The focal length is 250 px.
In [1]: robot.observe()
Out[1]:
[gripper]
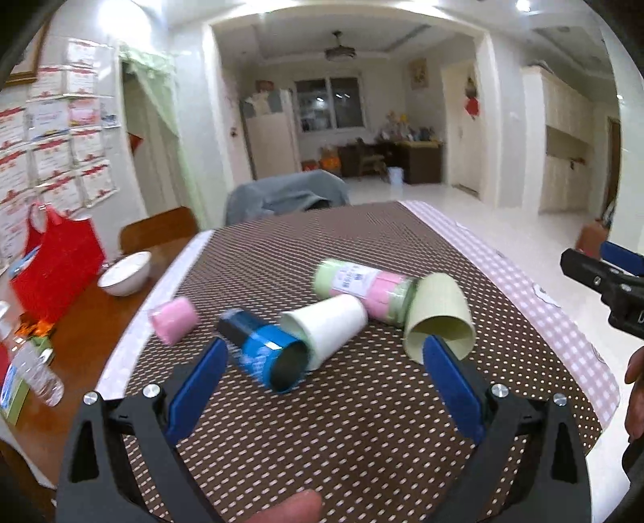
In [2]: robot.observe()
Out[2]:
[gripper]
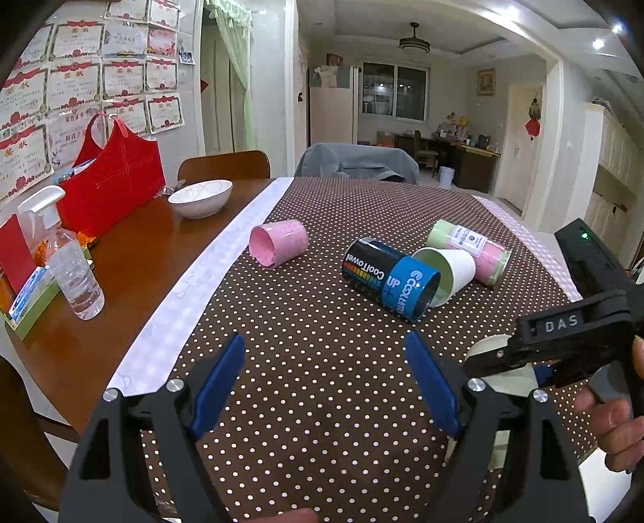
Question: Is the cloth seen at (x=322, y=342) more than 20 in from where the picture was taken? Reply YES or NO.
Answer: NO

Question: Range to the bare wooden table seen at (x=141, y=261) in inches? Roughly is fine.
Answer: 15 in

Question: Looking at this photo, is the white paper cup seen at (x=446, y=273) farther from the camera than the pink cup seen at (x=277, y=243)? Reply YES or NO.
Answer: NO

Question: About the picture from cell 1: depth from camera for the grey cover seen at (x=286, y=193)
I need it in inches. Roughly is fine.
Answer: 38 in

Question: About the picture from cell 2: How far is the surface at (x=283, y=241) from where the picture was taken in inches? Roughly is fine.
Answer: 13 in

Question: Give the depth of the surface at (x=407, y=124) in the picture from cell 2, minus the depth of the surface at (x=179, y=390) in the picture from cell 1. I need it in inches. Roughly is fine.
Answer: 160 in

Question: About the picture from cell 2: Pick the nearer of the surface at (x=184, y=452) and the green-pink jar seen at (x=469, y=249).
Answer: The surface at (x=184, y=452)

